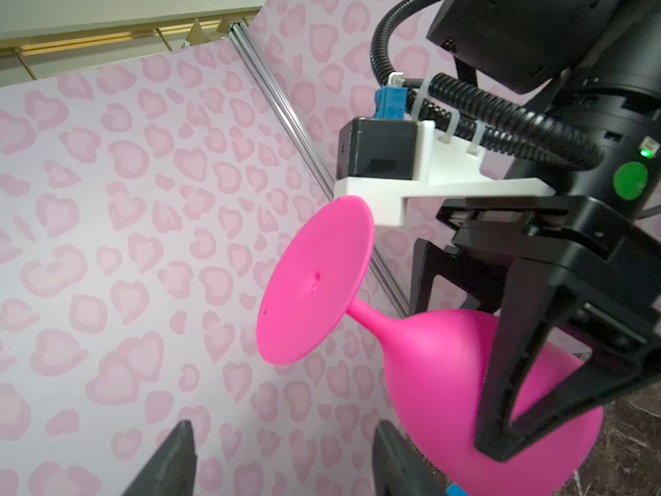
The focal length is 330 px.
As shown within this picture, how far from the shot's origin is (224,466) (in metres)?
0.515

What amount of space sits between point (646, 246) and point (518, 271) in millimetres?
43

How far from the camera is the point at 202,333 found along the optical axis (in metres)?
0.554

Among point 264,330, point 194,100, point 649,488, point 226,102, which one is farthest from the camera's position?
point 226,102

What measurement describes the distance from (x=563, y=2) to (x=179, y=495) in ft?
0.721

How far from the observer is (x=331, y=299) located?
0.416ft

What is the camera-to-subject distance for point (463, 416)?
0.158 meters

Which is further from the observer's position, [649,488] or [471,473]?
[649,488]

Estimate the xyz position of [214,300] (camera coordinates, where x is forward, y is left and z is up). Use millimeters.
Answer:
(588, 216, -91)

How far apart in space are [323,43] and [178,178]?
16.78 inches

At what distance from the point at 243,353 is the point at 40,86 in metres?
0.542

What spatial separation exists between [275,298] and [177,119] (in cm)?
61.5

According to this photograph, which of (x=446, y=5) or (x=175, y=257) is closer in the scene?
(x=446, y=5)

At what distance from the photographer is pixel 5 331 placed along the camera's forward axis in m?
0.370

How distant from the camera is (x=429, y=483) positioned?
7.2cm

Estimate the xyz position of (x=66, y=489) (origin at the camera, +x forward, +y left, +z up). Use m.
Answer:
(0.371, 0.330, -0.283)

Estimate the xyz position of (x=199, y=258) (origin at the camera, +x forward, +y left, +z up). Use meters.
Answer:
(0.591, 0.247, -0.018)

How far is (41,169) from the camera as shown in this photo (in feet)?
1.471

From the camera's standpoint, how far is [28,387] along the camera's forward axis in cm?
37.2

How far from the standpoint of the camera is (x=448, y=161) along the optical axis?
17.3cm

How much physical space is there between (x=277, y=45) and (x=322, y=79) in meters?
0.137

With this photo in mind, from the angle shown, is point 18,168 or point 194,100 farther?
point 194,100

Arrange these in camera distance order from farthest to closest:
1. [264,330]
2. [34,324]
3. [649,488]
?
[649,488] > [34,324] > [264,330]
